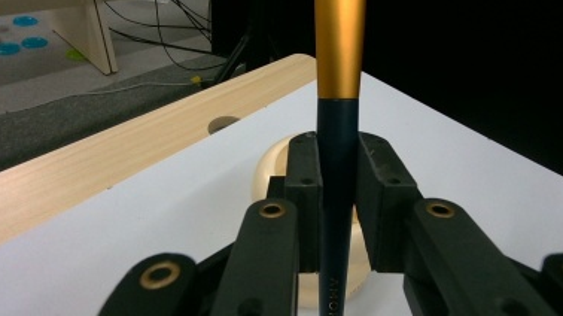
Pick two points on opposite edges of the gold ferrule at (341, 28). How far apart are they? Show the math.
True size ≈ 1.2 cm
Edge pixels: (316, 28), (364, 28)
Size in the image = 364 − 316 = 48 px
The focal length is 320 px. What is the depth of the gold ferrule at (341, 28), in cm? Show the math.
Depth = focal length × true size / size in the image = 320 × 1.2 / 48 = 8.0 cm
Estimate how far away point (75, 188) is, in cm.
30.5
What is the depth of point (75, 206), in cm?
27.1
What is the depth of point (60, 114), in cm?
128.0
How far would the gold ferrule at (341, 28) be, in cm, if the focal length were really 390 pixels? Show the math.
Depth = focal length × true size / size in the image = 390 × 1.2 / 48 = 9.8 cm
